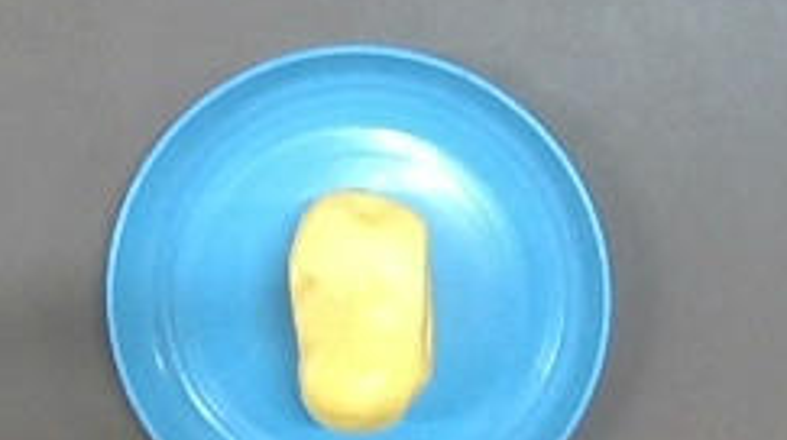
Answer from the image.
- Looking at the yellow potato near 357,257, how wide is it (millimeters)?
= 50
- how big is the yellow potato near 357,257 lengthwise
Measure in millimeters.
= 90
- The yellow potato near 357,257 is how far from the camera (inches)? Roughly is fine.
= 18
